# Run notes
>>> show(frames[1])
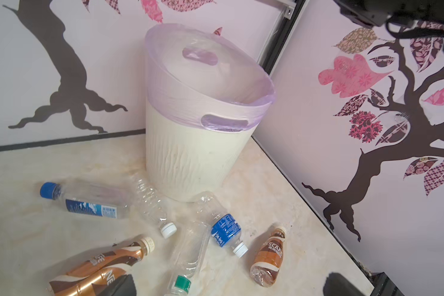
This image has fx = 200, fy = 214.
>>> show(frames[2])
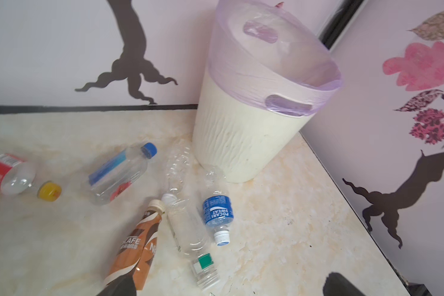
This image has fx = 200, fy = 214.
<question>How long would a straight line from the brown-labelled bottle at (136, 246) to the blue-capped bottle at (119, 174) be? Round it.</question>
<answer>0.14 m</answer>
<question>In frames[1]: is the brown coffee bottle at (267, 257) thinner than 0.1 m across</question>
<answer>Yes</answer>
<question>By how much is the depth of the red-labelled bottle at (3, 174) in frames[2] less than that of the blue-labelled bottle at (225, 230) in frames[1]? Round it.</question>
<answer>0.15 m</answer>
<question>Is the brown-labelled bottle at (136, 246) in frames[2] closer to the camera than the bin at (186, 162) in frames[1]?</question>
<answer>Yes</answer>
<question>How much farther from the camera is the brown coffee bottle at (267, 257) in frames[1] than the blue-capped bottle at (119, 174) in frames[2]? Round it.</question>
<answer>0.06 m</answer>
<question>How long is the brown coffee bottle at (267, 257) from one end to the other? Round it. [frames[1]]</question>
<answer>0.16 m</answer>
